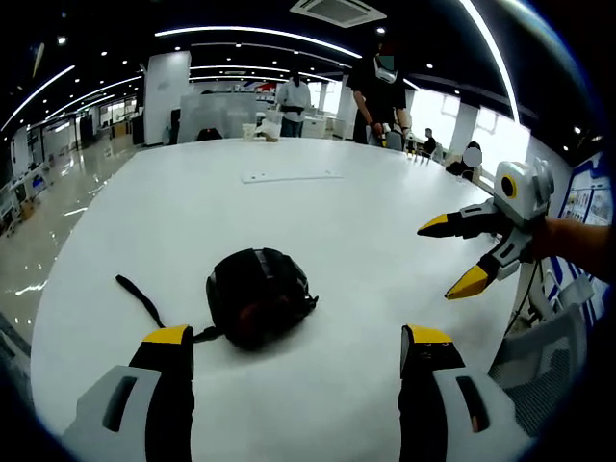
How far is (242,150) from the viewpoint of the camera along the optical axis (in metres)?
0.735

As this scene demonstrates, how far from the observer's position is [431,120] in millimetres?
4474

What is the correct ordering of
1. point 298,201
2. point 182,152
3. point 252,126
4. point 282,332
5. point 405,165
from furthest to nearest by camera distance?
point 405,165 > point 252,126 > point 182,152 > point 298,201 > point 282,332

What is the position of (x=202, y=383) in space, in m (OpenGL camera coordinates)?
(-0.093, -0.138, -0.133)

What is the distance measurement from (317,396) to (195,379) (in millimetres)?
114

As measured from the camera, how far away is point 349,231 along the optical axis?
0.365 m

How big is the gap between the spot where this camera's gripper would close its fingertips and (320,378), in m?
0.091

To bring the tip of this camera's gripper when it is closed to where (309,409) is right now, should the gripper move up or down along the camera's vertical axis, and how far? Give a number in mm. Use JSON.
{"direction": "down", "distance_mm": 97}

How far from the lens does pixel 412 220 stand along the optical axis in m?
0.445

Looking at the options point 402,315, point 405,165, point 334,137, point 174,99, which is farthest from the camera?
point 334,137

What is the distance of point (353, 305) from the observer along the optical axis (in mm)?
234

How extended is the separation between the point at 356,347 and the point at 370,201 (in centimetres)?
38.1

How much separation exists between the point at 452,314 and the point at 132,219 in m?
0.588

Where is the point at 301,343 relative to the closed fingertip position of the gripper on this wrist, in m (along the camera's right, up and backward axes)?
(-0.005, -0.053, -0.072)

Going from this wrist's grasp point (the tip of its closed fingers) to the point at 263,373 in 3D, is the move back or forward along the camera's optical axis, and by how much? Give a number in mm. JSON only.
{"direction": "forward", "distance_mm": 40}

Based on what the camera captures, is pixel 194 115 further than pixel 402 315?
Yes

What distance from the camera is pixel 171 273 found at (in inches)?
8.93

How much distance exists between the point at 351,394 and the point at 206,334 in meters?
0.154

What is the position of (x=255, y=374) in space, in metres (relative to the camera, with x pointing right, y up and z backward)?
(-0.045, -0.131, -0.153)

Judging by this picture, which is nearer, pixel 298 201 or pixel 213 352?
pixel 213 352

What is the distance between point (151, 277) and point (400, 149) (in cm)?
179.7

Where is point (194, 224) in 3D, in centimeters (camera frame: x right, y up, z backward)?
(-18.8, 1.7, -31.7)

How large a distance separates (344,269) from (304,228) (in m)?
0.107

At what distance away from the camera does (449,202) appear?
642mm

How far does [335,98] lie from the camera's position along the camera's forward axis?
552.8cm

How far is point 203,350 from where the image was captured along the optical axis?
0.160 meters

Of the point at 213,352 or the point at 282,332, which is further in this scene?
the point at 282,332
